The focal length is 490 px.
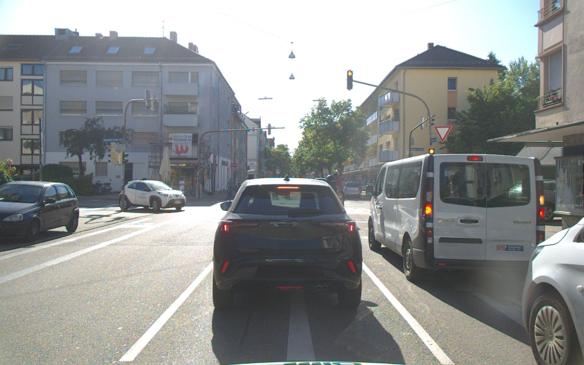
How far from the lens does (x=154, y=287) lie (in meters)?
7.13

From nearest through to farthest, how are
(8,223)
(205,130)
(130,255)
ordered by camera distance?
1. (130,255)
2. (8,223)
3. (205,130)

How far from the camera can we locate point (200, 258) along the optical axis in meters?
9.74

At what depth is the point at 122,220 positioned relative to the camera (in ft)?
63.1

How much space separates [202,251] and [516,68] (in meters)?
47.5

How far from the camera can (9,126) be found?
47568 millimetres

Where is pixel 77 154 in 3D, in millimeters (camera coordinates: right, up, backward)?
(-17045, 1880, -38093)

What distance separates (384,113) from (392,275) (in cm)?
4965

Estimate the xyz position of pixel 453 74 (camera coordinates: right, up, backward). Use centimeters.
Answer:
(1540, 981, -4808)

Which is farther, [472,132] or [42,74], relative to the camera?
[42,74]

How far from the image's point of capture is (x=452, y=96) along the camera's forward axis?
158ft

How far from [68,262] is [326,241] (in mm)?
6087

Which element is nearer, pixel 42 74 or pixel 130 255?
pixel 130 255

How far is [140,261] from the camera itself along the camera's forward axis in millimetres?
9363

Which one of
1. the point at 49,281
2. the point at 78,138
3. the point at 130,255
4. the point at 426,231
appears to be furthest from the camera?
the point at 78,138

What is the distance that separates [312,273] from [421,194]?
279cm

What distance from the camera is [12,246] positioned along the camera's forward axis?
11.7m

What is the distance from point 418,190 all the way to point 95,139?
37936 millimetres

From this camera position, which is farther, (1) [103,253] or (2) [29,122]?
(2) [29,122]

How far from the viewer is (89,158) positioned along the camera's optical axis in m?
47.6

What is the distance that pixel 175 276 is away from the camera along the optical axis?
25.6 feet

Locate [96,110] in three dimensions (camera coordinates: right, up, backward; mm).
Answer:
(-19448, 6395, -47779)

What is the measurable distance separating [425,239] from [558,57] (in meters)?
11.7
